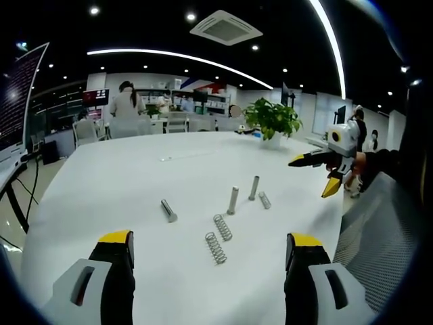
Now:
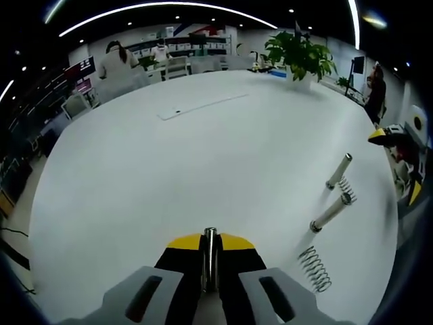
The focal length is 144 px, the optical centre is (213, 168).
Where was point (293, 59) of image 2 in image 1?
[264, 122]
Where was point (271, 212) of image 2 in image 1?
[204, 203]
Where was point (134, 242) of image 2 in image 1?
[133, 205]
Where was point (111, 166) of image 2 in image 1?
[125, 176]
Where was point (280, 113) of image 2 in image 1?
[237, 164]
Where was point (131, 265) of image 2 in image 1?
[128, 212]
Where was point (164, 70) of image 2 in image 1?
[166, 122]
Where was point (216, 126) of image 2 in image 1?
[190, 168]
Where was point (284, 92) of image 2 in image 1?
[253, 150]
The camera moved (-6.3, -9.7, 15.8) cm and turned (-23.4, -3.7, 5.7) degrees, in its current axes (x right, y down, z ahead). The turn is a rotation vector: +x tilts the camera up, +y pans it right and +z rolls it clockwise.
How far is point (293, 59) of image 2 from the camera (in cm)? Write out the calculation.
Match in image 1: (264, 122)
Lens distortion: too large to triangulate
Depth ~ 44.1 cm
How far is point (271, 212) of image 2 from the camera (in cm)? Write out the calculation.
Match in image 1: (204, 203)
Lens distortion: too large to triangulate
Depth ~ 14.2 cm
